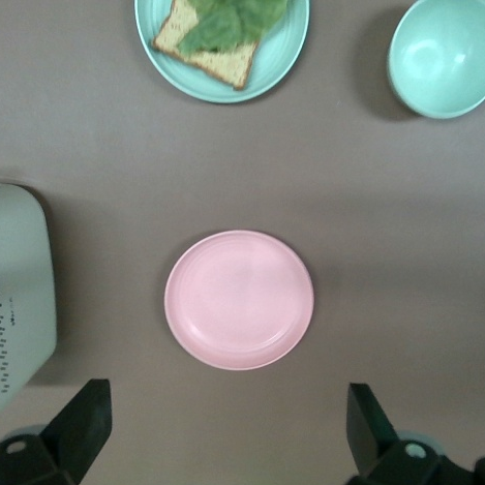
What's the spacing between the jaw tips and the light blue plate at column 278, row 51? Say it as you would aloud.

four hundred forty-four millimetres

Under 700 millimetres from my fingertips to the pink plate at column 239, row 295? Return a boolean.

true

